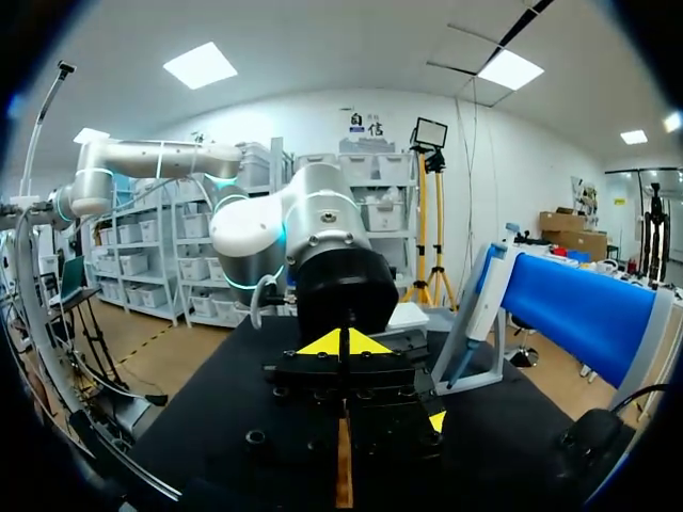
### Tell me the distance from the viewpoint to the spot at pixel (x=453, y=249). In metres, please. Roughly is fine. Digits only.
2.3

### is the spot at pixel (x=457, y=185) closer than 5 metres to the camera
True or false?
true

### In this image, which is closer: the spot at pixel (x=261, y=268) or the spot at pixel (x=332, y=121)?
spot at pixel (x=261, y=268)

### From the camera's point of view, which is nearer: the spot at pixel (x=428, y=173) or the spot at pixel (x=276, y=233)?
spot at pixel (x=276, y=233)

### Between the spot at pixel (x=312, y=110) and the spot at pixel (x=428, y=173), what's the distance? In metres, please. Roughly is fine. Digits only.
1.4

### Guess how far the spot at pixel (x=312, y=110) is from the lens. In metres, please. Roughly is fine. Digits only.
2.2

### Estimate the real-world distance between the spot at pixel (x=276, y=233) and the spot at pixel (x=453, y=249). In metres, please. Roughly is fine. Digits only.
2.4

